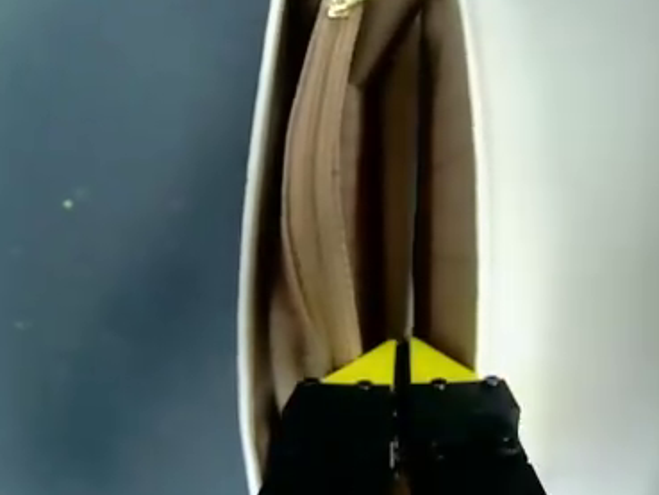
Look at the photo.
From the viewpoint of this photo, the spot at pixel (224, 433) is 197 mm away.
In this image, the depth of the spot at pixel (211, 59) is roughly 192 mm.
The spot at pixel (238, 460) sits 199 mm from the camera.
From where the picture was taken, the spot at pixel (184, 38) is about 186 mm away.
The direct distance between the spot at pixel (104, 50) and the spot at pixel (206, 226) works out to 122 mm.
